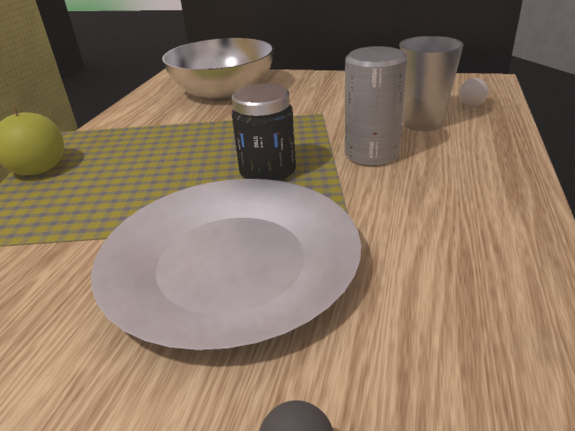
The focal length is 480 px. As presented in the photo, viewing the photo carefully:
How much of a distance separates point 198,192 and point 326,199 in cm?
13.5

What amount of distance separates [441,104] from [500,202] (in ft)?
0.592

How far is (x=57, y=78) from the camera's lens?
1.017 meters

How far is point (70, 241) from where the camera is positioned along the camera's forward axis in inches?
18.53

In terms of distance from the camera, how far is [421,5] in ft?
2.897

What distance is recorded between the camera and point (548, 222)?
1.472 ft

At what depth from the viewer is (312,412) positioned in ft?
0.844

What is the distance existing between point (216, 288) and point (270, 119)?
19.2 cm

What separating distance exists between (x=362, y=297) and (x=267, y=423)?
15.0 centimetres

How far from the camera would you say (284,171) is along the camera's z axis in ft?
1.739

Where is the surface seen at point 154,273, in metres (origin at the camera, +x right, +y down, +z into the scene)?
(-0.115, 0.051, 0.414)

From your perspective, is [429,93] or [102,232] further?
[429,93]

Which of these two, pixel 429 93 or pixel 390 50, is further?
pixel 429 93

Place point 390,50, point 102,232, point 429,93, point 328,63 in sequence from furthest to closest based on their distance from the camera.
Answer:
point 328,63 → point 429,93 → point 390,50 → point 102,232

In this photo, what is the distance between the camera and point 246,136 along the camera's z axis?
504 mm

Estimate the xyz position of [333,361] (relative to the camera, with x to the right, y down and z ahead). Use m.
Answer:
(0.032, 0.102, 0.333)

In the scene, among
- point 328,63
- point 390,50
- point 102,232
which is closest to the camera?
point 102,232

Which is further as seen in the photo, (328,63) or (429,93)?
(328,63)

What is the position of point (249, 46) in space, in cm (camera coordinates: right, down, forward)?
(-6.7, -29.3, 82.7)

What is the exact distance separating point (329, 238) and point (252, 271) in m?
0.075

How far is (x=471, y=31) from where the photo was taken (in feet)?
2.908

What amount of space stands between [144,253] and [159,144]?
0.828 feet

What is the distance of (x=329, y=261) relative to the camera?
401 millimetres
